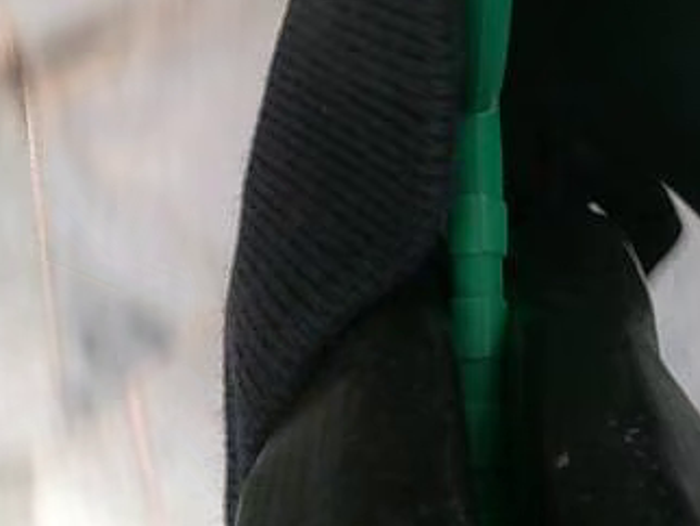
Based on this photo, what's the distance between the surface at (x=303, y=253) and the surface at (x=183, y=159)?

23.9 inches

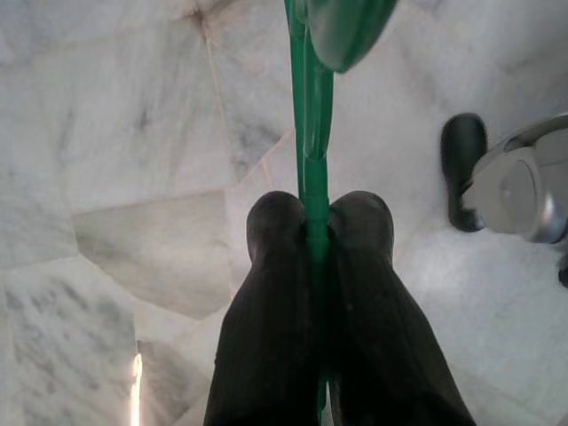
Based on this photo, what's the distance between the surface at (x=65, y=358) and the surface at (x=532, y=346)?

37.6 inches

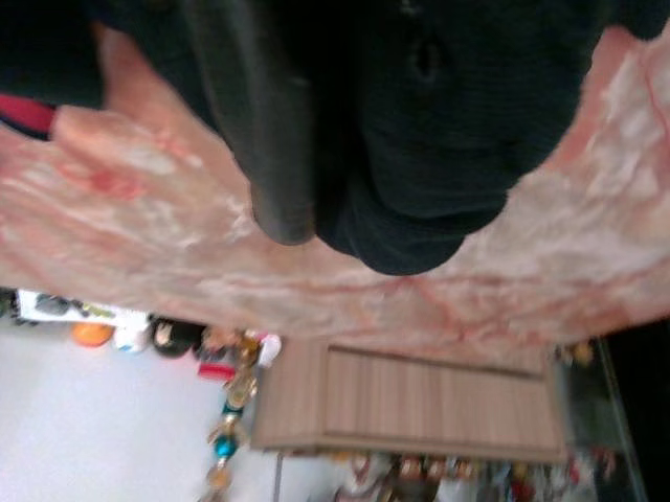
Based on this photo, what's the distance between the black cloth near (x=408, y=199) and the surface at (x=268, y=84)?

1.2 inches

